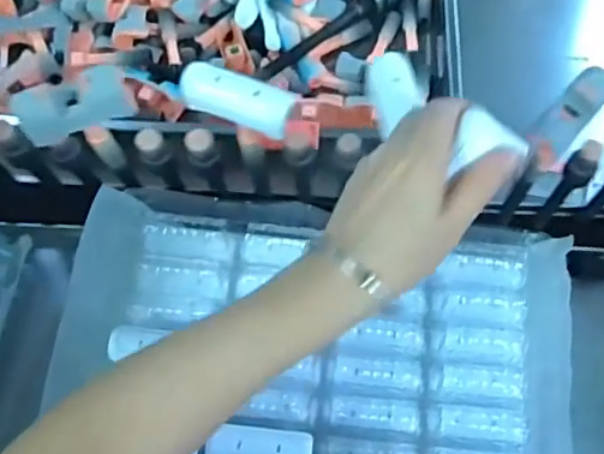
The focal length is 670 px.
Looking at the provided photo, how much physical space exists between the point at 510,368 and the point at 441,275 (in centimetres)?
9.3

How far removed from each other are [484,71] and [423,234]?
0.874 metres

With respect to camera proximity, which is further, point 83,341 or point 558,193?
point 558,193

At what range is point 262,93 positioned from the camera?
457mm

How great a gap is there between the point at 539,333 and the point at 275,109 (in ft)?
0.877

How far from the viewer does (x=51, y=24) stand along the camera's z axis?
0.772 metres

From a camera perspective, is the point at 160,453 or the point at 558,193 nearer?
the point at 160,453

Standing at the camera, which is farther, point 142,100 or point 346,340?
point 142,100

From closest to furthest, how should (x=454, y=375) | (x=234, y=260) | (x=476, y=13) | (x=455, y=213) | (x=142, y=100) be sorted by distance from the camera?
1. (x=455, y=213)
2. (x=454, y=375)
3. (x=234, y=260)
4. (x=142, y=100)
5. (x=476, y=13)

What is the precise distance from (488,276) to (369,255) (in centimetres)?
23.5

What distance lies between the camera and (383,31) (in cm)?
78.2

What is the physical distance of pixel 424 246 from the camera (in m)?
0.345

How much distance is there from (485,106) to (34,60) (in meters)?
0.719

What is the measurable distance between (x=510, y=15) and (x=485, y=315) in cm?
73.9

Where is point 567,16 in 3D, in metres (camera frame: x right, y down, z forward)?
(0.442, -0.350, 1.105)

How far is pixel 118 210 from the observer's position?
21.79 inches

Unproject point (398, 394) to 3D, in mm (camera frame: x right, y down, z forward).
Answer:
(75, 131, 512)

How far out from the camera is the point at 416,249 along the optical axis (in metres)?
0.345

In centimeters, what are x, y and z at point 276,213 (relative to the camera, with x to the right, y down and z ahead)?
(-2.0, -1.1, 56.1)

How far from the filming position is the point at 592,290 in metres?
0.655

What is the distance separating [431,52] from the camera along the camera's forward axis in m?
0.783

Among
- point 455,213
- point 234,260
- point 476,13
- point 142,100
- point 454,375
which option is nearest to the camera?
point 455,213

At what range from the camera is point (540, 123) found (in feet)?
3.689
